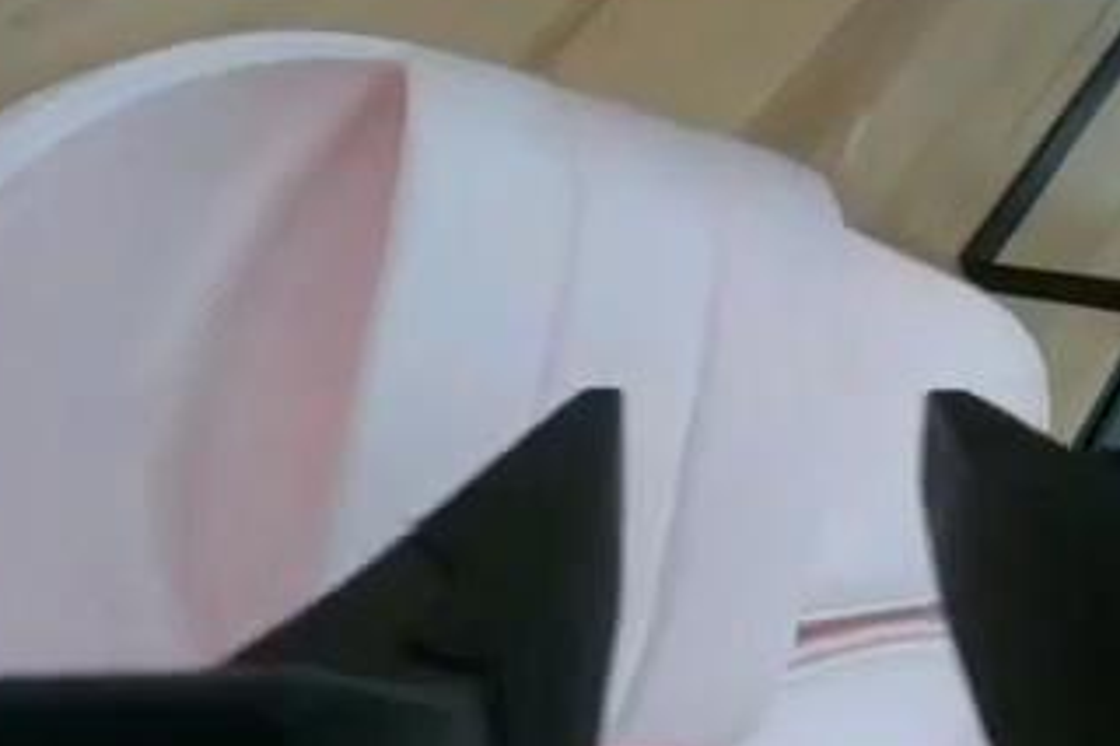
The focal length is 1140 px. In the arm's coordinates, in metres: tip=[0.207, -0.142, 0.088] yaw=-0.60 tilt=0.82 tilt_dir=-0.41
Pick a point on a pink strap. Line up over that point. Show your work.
Pink strap: at (677, 316)
Going straight down, the gripper lands at: (489, 348)
Error right in the picture: about 0.027 m
Error up in the picture: about -0.001 m
Picture right, in the arm's axes = (cos(yaw), sin(yaw)) = (cos(-0.60), sin(-0.60)) = (0.825, -0.565)
Picture up, in the arm's axes = (-sin(yaw), cos(yaw)) = (0.565, 0.825)
Move = error right * picture right + error up * picture up = 0.027 * (0.825, -0.565) + (-0.001) * (0.565, 0.825) = (0.022, -0.016) m
Goal = tip + move = (0.207, -0.142) + (0.022, -0.016) = (0.229, -0.158) m
Distance to move = sqrt(0.022^2 + (-0.016)^2) = 0.027 m
Lined up to begin with (within 0.02 m)? 0.027 >= 0.02, so no
